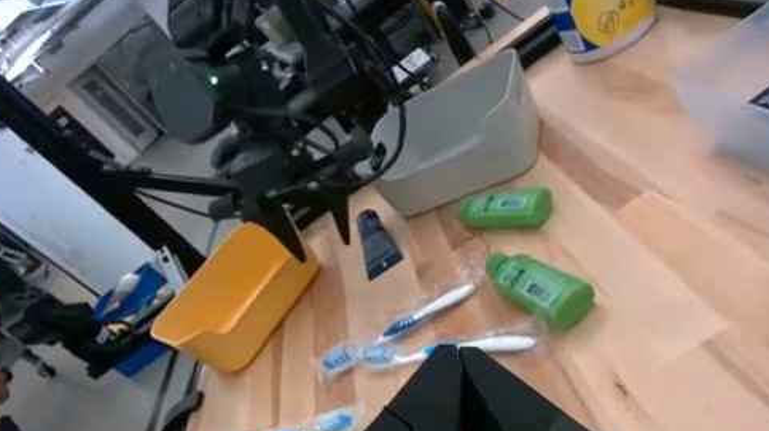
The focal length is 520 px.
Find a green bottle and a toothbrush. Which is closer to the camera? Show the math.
Green bottle: pixel (548, 291), depth: about 36.6 cm
Toothbrush: pixel (336, 425), depth: about 41.9 cm
Compare the depths: 36.6 < 41.9
Closer to the camera: green bottle
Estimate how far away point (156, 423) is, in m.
2.519
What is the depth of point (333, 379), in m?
0.485
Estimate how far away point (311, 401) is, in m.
0.482
